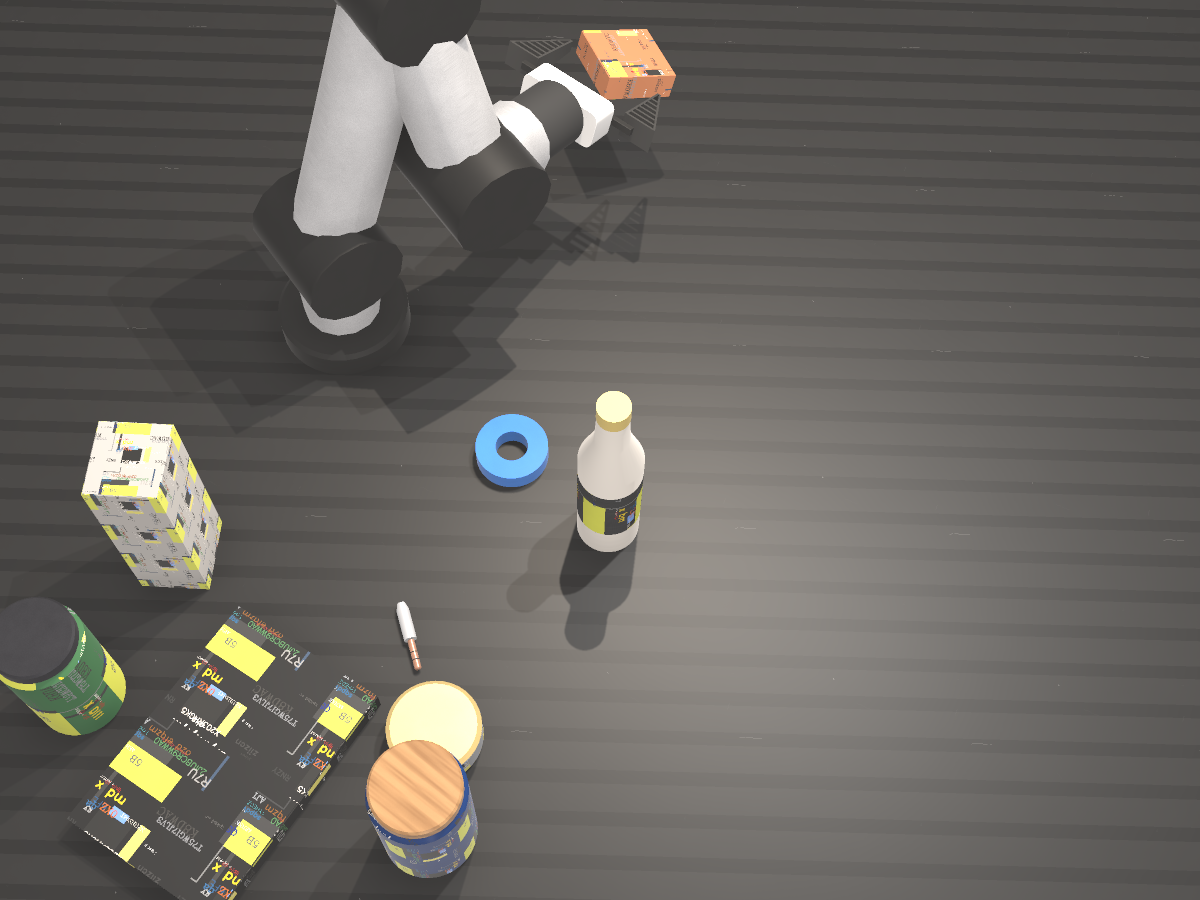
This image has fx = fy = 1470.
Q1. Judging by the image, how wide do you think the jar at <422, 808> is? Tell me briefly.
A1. Around 0.08 m across.

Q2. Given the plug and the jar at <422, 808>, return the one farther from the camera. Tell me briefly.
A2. The plug is further.

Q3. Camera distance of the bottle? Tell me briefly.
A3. 1.28 m from the camera.

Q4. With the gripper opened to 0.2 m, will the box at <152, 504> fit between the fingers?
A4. Yes

